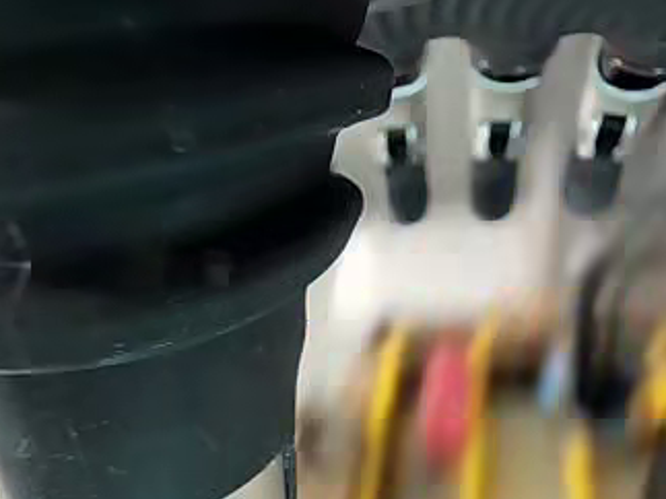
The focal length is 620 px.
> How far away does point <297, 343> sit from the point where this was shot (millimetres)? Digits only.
82
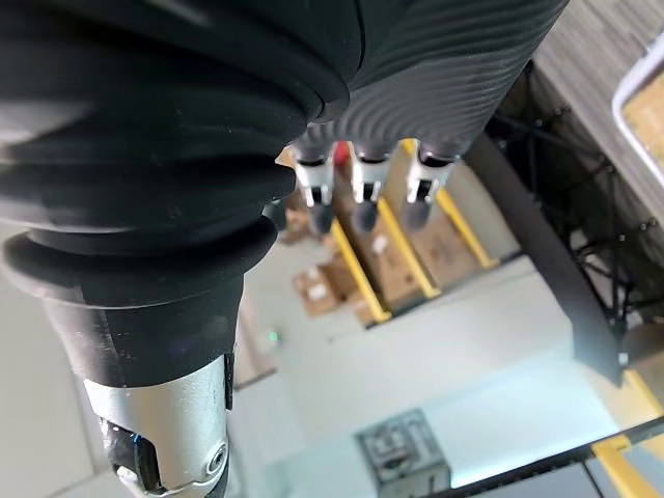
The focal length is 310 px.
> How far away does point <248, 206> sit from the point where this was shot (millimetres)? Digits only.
64
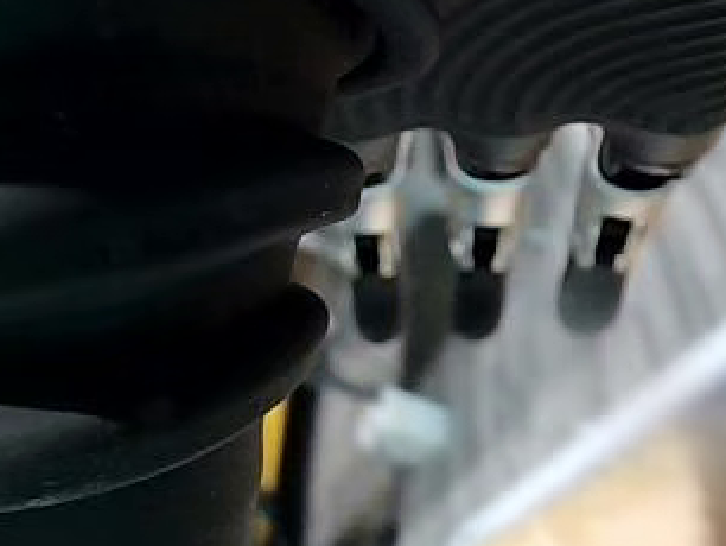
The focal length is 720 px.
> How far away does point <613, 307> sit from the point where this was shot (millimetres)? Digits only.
146
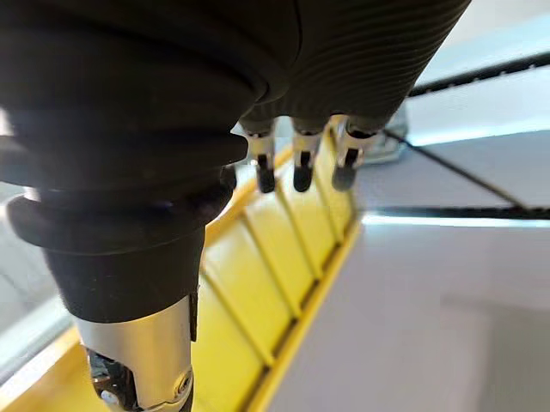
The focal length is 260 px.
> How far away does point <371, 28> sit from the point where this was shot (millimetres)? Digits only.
65
